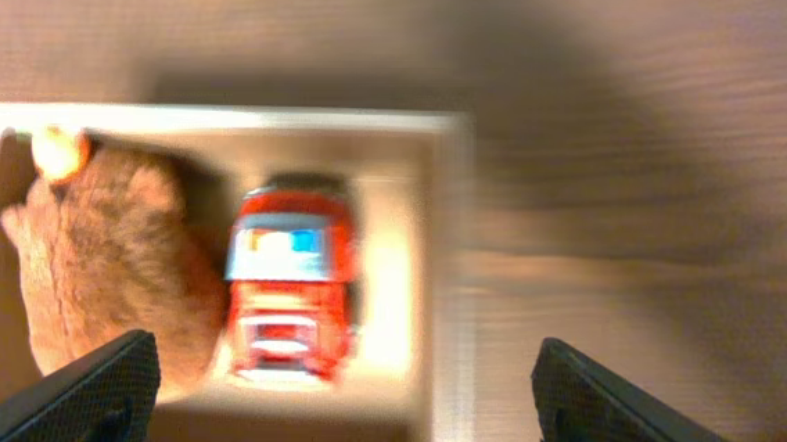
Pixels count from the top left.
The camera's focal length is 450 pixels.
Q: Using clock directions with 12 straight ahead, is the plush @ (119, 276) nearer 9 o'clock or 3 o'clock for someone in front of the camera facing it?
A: 3 o'clock
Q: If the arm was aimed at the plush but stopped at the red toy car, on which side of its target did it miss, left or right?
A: right
